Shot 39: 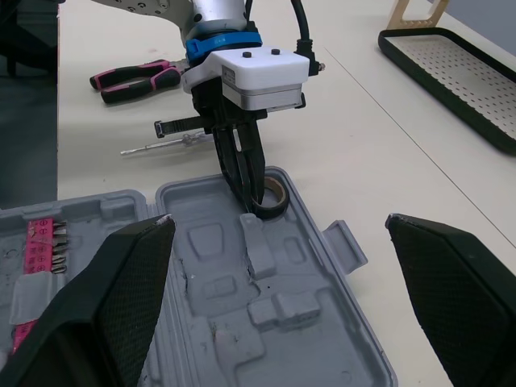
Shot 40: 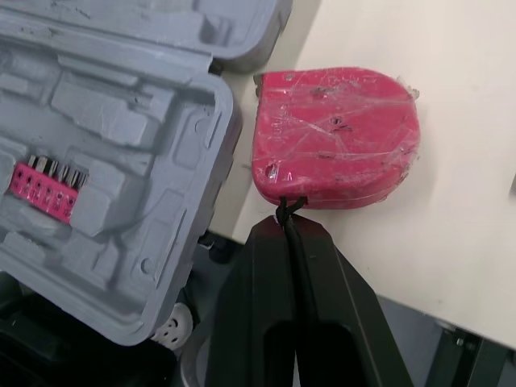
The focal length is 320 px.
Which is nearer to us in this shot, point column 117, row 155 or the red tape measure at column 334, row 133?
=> The red tape measure at column 334, row 133.
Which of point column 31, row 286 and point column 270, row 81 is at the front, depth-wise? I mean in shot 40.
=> Point column 270, row 81.
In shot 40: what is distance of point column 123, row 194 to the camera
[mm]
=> Around 144 millimeters.
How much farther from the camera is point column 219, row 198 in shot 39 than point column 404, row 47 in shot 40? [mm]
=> 150 millimeters.
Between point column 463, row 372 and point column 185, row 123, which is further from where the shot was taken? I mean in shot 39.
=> Point column 185, row 123.
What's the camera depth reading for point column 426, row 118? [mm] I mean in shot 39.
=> Around 433 millimeters.
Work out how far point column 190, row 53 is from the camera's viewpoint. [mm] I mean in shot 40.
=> Around 136 millimeters.
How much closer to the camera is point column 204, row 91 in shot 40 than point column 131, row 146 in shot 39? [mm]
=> 193 millimeters.
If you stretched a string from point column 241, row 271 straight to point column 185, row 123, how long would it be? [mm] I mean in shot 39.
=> Around 145 millimeters.
